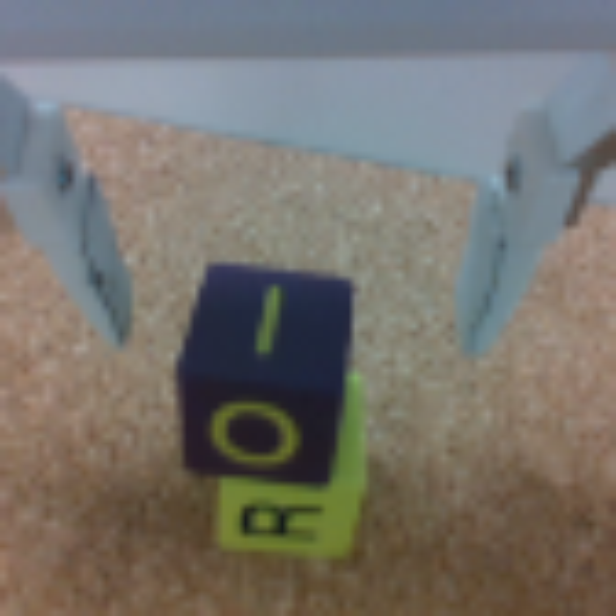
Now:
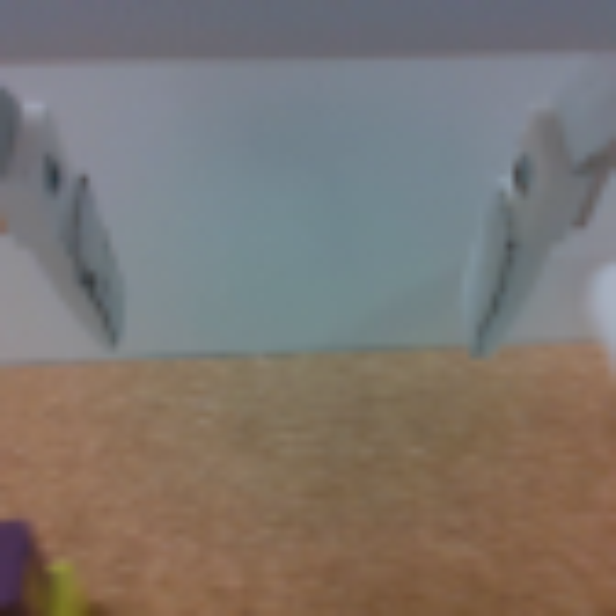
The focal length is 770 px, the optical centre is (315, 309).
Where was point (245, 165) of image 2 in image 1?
out of view
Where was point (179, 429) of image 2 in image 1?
[454, 260]
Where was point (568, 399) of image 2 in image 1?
out of view
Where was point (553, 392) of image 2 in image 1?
out of view
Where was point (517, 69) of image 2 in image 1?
out of view
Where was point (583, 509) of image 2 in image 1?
out of view
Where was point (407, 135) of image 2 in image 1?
out of view
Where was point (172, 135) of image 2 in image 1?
out of view
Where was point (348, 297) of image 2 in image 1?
out of view
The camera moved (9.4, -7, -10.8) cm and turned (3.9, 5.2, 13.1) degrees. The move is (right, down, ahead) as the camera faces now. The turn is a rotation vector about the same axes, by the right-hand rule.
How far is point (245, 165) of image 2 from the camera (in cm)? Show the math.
Same point in image 1: out of view, so can't triangulate
Depth: about 40.3 cm
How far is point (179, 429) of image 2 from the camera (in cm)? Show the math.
Same point in image 1: (454, 260)
Lens distortion: small
Corrected for the turn = (454, 260) rotated by (-3.9, -5.2, -13.1) degrees = (375, 290)
Disparity in x = 375 - 179 = 196 px
Pixels from centre = 375 - 315 = 60 px
Depth = (focal length * move right - pixels from centre * move ahead) / disparity = (770 * 9.4 - 60 * (-10.8)) / 196 = (7238 - (-648)) / 196 = 7886 / 196 = 40.2 cm
